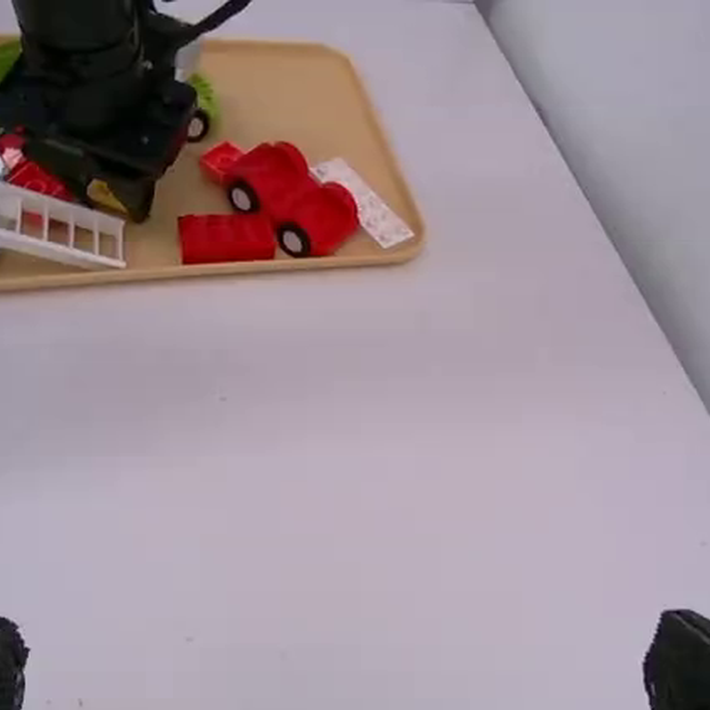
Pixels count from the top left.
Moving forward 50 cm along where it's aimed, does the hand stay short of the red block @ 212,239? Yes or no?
no

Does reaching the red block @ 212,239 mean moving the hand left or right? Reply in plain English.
The answer is left.

